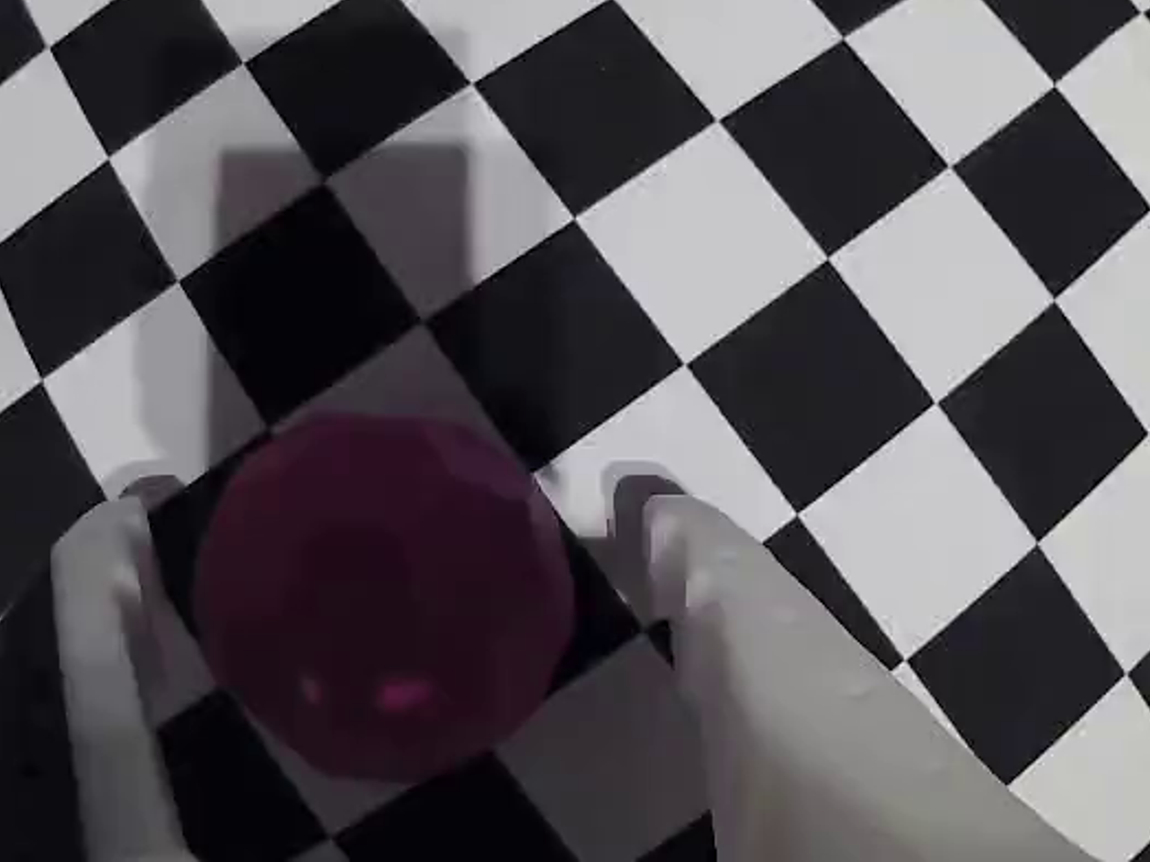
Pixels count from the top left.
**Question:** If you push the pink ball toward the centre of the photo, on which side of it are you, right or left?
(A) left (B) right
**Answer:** (A) left

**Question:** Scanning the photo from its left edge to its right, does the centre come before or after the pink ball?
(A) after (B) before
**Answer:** (A) after

